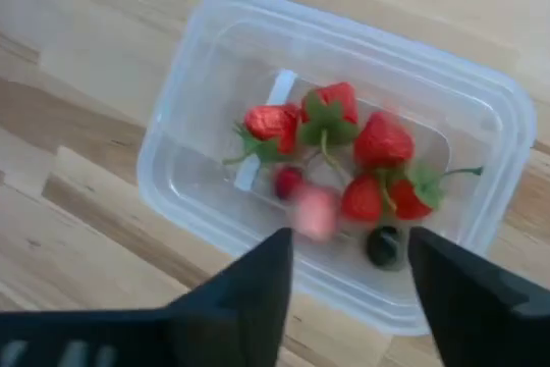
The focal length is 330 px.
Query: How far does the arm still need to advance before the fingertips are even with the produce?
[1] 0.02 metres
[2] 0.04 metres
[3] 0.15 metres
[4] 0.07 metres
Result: 4
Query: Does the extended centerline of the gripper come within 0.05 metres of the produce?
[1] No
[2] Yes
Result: 2
